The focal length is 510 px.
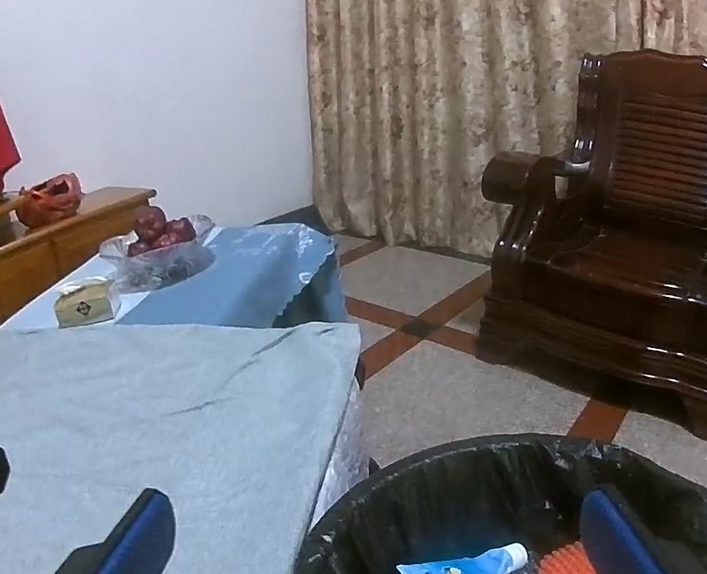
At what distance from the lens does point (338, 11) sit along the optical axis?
2408 millimetres

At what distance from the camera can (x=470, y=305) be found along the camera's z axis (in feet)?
6.23

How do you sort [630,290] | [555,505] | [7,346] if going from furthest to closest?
[630,290] → [7,346] → [555,505]

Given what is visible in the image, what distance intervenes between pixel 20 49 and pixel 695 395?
248.4 cm

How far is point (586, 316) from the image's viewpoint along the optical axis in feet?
4.09

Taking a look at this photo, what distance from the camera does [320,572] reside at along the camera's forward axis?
0.33m

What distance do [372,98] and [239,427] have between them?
224.0 centimetres

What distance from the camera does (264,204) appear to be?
2.65 meters

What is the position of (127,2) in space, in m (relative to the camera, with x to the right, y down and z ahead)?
(-0.969, -1.247, 1.777)

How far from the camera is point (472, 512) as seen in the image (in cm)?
43.7

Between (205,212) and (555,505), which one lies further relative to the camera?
(205,212)

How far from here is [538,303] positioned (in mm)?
1345

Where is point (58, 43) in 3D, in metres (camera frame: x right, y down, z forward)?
(-1.165, -0.998, 1.596)

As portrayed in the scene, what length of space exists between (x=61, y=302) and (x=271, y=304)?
0.43 meters

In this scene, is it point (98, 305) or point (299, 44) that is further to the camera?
point (299, 44)

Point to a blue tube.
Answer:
[460,571]

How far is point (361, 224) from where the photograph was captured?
2746 mm

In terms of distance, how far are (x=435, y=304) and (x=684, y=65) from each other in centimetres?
131.3
